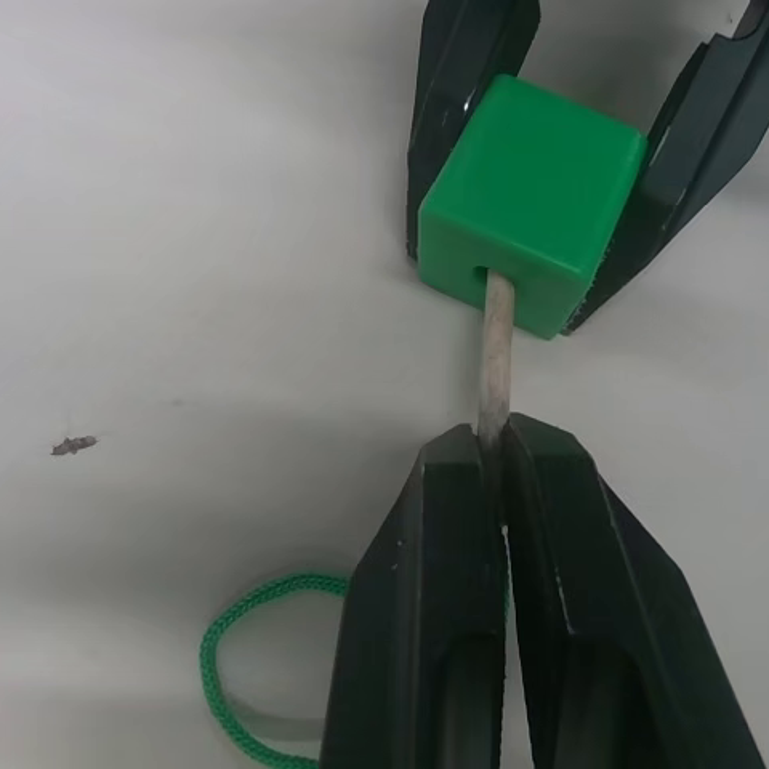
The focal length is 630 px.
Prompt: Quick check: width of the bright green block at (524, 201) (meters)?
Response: 0.028 meters wide.

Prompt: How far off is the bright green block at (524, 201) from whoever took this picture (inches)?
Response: 3.9 inches or so.

